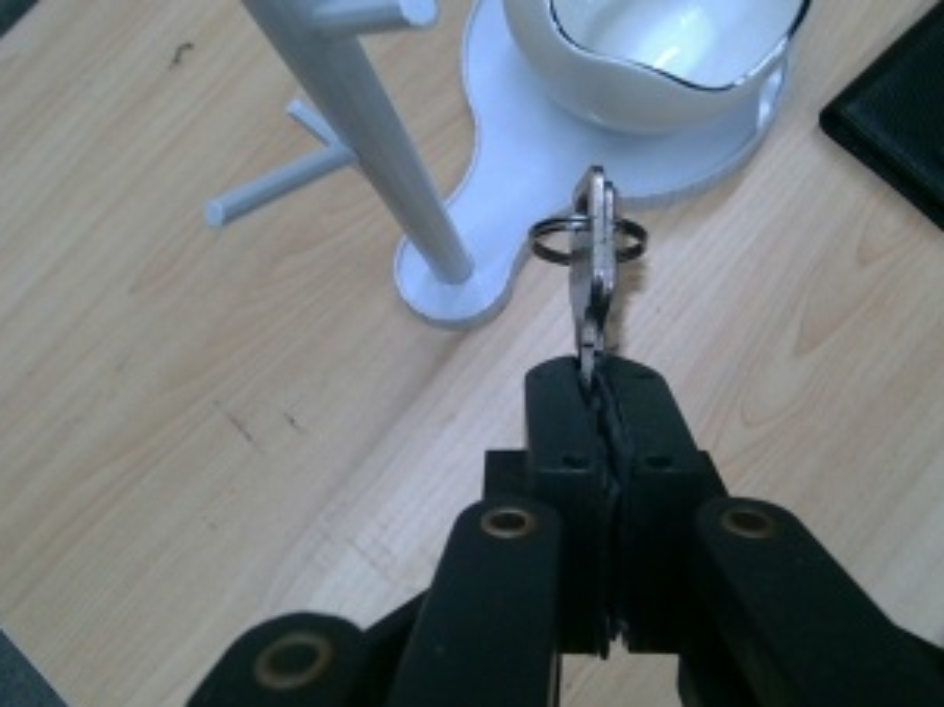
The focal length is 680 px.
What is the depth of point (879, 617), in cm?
5.7
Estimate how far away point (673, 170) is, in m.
0.33
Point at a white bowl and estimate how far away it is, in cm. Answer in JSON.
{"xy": [632, 39], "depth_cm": 34.5}
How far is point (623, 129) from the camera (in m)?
0.31
